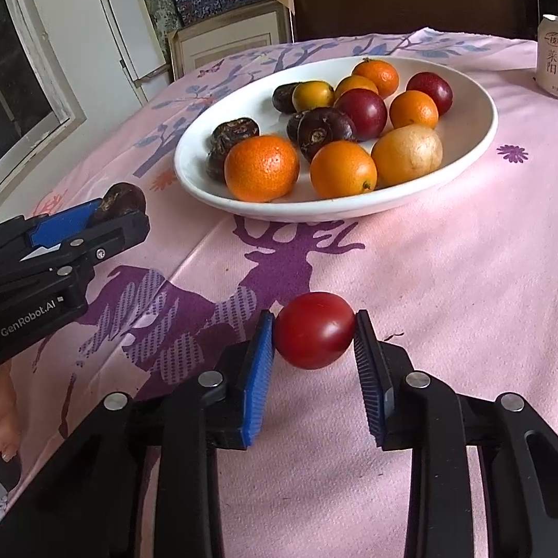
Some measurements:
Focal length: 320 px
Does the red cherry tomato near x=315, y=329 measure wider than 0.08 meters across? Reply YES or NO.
NO
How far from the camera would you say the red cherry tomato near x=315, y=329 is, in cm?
That's 10.9 centimeters.
